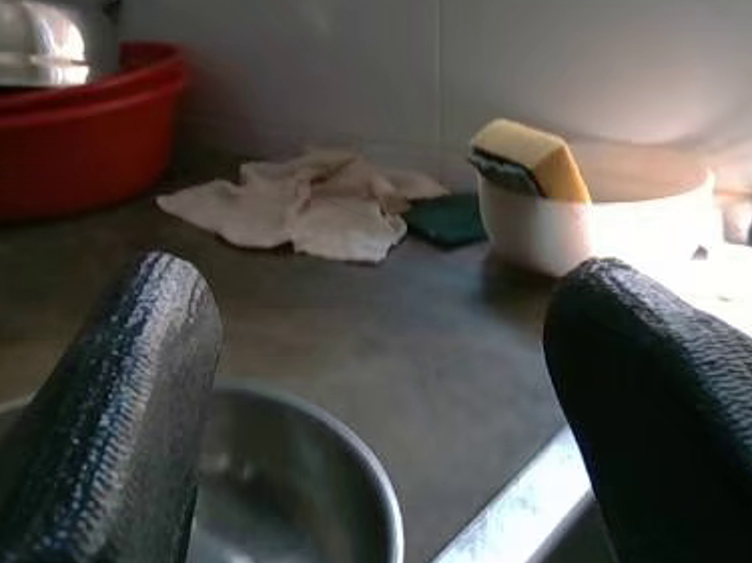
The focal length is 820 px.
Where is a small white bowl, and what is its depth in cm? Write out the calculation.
Position in the image: (652, 213)
Opposite edges: (481, 213), (712, 203)
Size in the image = √((712 − 481)² + (213 − 203)²) = 231 px
True size ≈ 12.6 cm
Distance = focal length × true size ÷ size in the image = 820 × 12.6 ÷ 231 = 44.7 cm
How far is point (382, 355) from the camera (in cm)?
40.6
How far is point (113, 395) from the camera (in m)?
0.067
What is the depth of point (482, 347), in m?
0.406
